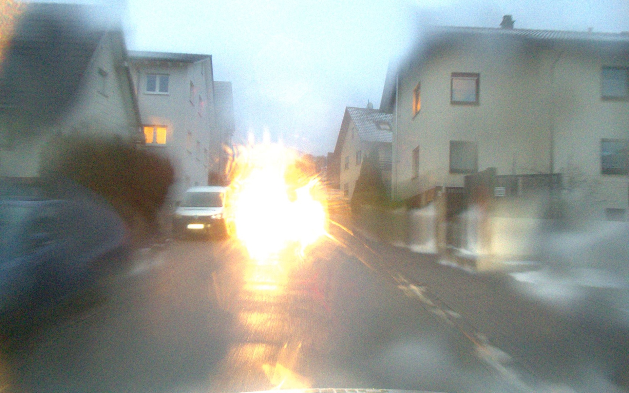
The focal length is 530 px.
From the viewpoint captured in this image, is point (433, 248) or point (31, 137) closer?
point (433, 248)

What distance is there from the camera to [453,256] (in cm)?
1267

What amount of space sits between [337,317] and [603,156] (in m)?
17.7

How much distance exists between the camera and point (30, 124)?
1783 centimetres

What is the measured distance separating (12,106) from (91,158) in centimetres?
393

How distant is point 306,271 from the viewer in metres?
10.9

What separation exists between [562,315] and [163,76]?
28390 mm

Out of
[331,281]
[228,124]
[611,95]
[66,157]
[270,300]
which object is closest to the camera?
[270,300]

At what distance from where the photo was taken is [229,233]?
58.5 ft

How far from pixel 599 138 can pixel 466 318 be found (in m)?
16.9

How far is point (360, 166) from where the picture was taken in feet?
174

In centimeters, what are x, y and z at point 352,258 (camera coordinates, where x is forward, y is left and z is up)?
(1287, -78, -152)

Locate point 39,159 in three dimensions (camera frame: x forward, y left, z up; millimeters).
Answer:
(17816, 9439, 1075)

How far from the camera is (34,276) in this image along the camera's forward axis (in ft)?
18.1

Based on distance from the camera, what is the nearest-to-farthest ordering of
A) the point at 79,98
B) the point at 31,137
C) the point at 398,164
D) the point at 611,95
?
the point at 31,137 → the point at 79,98 → the point at 611,95 → the point at 398,164

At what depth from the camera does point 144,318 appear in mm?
6640

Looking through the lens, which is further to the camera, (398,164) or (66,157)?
(398,164)

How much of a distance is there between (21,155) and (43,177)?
3332 millimetres

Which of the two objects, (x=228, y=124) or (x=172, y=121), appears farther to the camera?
(x=228, y=124)

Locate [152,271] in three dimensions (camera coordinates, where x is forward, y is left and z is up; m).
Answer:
(10.93, 3.45, -1.53)

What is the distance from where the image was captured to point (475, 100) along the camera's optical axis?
72.9 ft

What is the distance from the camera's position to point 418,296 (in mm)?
8074

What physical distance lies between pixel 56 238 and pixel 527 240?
10.9 meters
